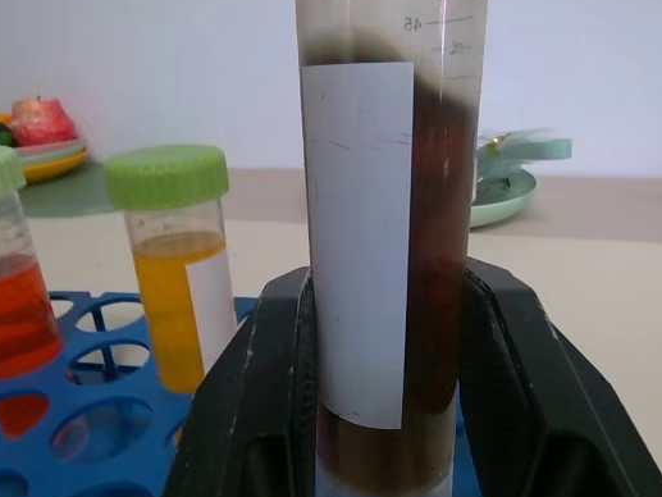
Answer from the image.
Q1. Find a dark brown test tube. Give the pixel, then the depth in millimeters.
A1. (380, 236), 73 millimetres

